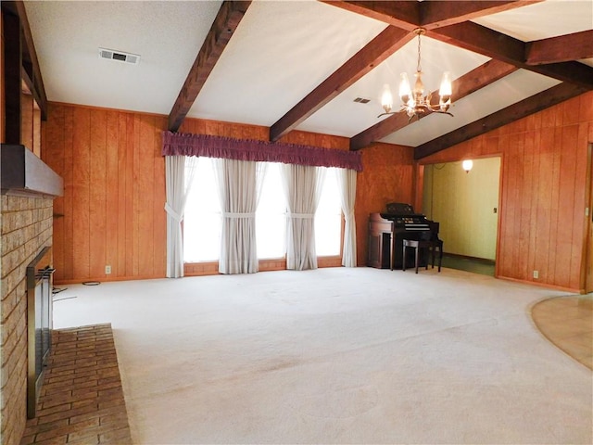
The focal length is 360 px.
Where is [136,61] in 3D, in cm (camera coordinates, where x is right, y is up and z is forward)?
(-165, 166, 375)

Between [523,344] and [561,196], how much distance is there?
3.24 m

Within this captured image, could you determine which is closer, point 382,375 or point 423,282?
point 382,375

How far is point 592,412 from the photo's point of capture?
6.67 ft

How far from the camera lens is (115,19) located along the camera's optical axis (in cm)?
306

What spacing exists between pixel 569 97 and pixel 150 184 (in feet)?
19.8

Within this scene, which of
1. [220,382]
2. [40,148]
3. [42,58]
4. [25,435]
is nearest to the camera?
[25,435]

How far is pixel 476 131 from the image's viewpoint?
619 centimetres

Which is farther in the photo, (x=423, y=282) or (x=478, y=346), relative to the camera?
(x=423, y=282)

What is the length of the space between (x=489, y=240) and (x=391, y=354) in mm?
6096

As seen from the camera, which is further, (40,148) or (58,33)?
(40,148)

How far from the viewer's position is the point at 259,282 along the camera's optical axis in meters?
5.21

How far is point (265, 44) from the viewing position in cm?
368

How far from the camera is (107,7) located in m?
2.91

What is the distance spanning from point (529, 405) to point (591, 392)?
20.3 inches

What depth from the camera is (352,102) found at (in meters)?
5.34

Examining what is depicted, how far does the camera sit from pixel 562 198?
17.0 feet

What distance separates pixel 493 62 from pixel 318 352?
396 centimetres

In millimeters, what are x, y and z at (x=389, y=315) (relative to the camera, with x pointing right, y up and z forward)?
(958, -958, 3738)

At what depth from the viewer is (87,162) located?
16.1 ft

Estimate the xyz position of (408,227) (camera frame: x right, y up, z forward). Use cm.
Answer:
(203, -9, 659)

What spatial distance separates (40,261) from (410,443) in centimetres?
231

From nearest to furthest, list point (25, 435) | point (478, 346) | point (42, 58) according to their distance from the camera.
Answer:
1. point (25, 435)
2. point (478, 346)
3. point (42, 58)
